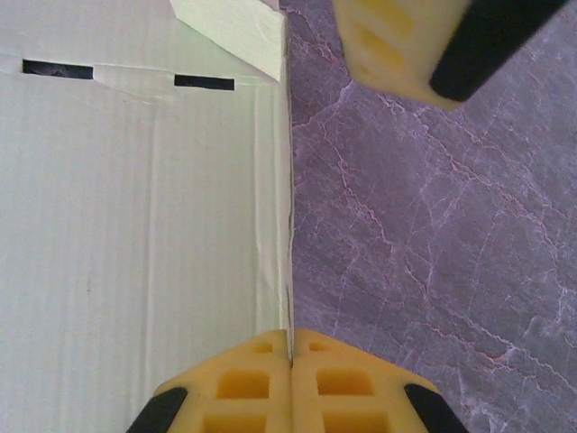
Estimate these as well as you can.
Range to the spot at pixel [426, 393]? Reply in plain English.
From where the picture was taken, the spot at pixel [426, 393] is about 6.1 cm away.
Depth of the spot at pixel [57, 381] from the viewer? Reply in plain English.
From where the picture was taken, the spot at pixel [57, 381] is about 10.7 cm away.
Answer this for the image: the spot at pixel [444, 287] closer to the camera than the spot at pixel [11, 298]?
no
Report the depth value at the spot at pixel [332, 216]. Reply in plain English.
From the lens, the spot at pixel [332, 216] is about 13.9 cm away.
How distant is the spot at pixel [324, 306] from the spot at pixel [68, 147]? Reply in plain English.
The Euclidean distance from the spot at pixel [68, 147] to the spot at pixel [324, 306] measures 10.5 cm.
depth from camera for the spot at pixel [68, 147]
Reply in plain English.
In camera coordinates, the spot at pixel [68, 147] has a depth of 11.6 cm.
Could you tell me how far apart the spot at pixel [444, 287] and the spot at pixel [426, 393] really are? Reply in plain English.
From the spot at pixel [444, 287] to the spot at pixel [426, 393] it is 9.9 cm.
